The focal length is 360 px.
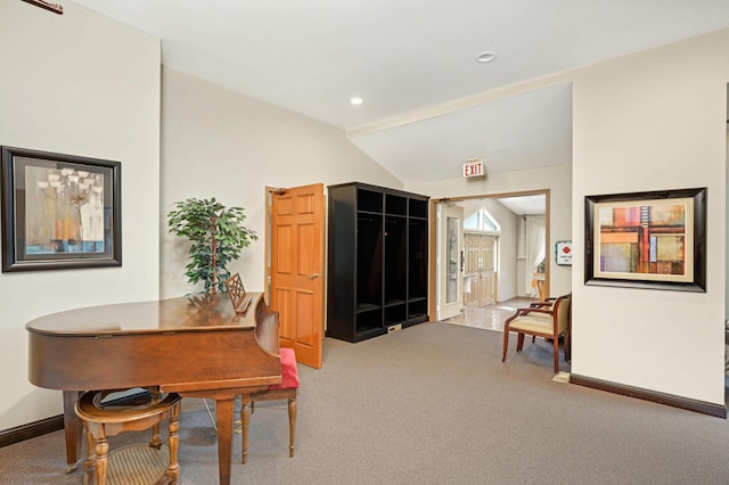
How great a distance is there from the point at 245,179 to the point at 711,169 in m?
4.49

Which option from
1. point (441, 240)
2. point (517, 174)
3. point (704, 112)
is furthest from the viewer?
point (441, 240)

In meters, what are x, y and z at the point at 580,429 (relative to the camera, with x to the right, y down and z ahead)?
(1.59, 1.38, 2.69)

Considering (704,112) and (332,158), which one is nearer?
(704,112)

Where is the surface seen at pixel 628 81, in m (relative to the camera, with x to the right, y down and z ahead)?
(2.40, -1.47, 3.31)

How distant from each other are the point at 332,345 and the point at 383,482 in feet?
9.26

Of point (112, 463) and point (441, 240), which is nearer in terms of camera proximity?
point (112, 463)

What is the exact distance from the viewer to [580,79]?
358 centimetres

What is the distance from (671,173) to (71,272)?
489cm

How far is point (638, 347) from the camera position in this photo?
10.6ft

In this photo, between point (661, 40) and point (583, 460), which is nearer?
point (583, 460)

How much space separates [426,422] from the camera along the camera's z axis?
2771 millimetres

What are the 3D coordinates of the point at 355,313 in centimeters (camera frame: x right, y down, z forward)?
(-12, 99, 504)

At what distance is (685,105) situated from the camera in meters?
3.04

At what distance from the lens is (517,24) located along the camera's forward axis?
2.91 metres

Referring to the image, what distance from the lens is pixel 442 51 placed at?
333cm

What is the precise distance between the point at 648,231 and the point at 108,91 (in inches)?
185

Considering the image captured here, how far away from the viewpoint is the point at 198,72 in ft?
12.5

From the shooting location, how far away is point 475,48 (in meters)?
3.27

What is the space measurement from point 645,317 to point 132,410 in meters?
3.90

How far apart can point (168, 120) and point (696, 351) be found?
523 cm

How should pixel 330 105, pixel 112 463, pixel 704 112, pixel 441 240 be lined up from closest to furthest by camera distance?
pixel 112 463 < pixel 704 112 < pixel 330 105 < pixel 441 240

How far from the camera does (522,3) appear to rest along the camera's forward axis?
2.66 meters
